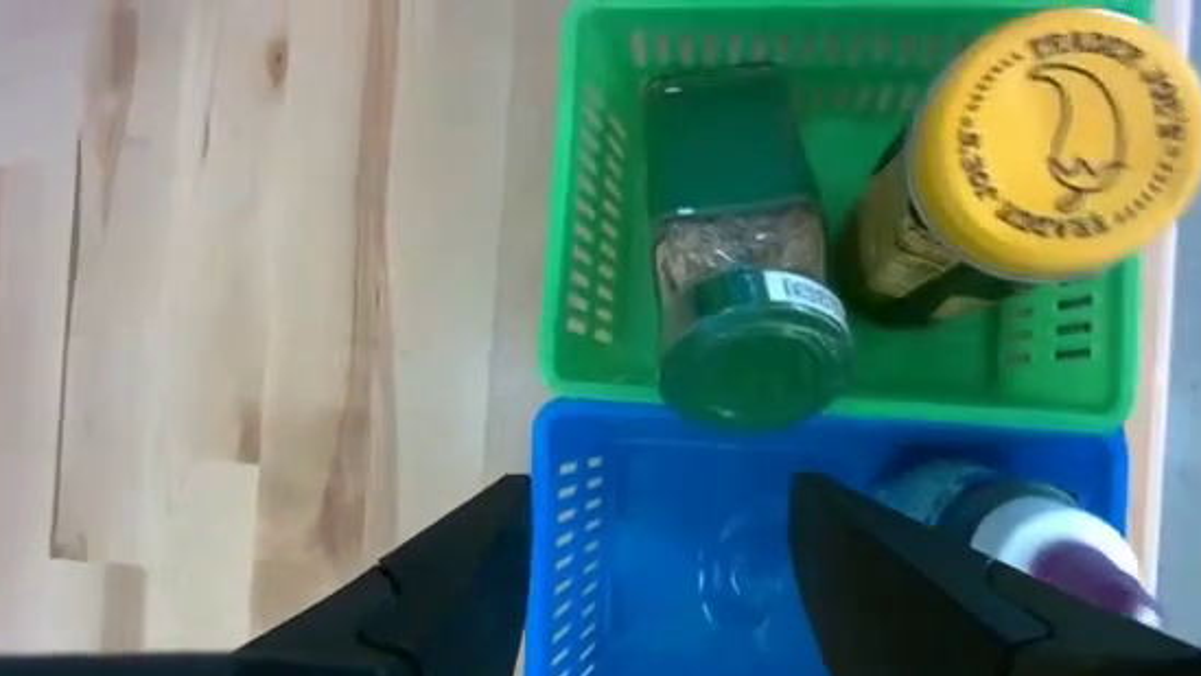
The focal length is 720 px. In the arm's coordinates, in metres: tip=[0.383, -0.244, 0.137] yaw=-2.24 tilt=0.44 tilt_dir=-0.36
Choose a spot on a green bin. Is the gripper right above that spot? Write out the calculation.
Green bin: at (611, 261)
Where the gripper would land: (696, 468)
Offset right in the picture ~ -0.028 m
Offset up in the picture ~ 0.069 m
Picture right, in the arm's axes = (cos(yaw), sin(yaw)) = (cos(-2.24), sin(-2.24)) = (-0.620, -0.784)
Picture up, in the arm's axes = (-sin(yaw), cos(yaw)) = (0.784, -0.620)
Move = offset right * picture right + offset up * picture up = -0.028 * (-0.620, -0.784) + 0.069 * (0.784, -0.620) = (0.071, -0.021) m
New position = tip + move = (0.383, -0.244) + (0.071, -0.021) = (0.454, -0.265) m
Length of the move = sqrt(0.071**2 + (-0.021)**2) = 0.074 m
Lined up (within 0.02 m)? 0.074 >= 0.02, so no
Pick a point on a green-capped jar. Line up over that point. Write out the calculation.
Green-capped jar: at (755, 348)
Where the gripper would land: (696, 468)
Offset right in the picture ~ 0.014 m
Offset up in the picture ~ 0.030 m
Picture right, in the arm's axes = (cos(yaw), sin(yaw)) = (cos(-2.24), sin(-2.24)) = (-0.620, -0.784)
Picture up, in the arm's axes = (-sin(yaw), cos(yaw)) = (0.784, -0.620)
Move = offset right * picture right + offset up * picture up = 0.014 * (-0.620, -0.784) + 0.030 * (0.784, -0.620) = (0.015, -0.030) m
New position = tip + move = (0.383, -0.244) + (0.015, -0.030) = (0.398, -0.274) m
Length of the move = sqrt(0.015**2 + (-0.030)**2) = 0.034 m
Lined up already (within 0.02 m)? 0.034 >= 0.02, so no
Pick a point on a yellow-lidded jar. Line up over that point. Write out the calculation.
Yellow-lidded jar: at (1068, 127)
Where the gripper would land: (696, 468)
Offset right in the picture ~ 0.071 m
Offset up in the picture ~ 0.069 m
Picture right, in the arm's axes = (cos(yaw), sin(yaw)) = (cos(-2.24), sin(-2.24)) = (-0.620, -0.784)
Picture up, in the arm's axes = (-sin(yaw), cos(yaw)) = (0.784, -0.620)
Move = offset right * picture right + offset up * picture up = 0.071 * (-0.620, -0.784) + 0.069 * (0.784, -0.620) = (0.010, -0.098) m
New position = tip + move = (0.383, -0.244) + (0.010, -0.098) = (0.393, -0.342) m
Length of the move = sqrt(0.010**2 + (-0.098)**2) = 0.099 m
Lined up already (within 0.02 m)? 0.099 >= 0.02, so no
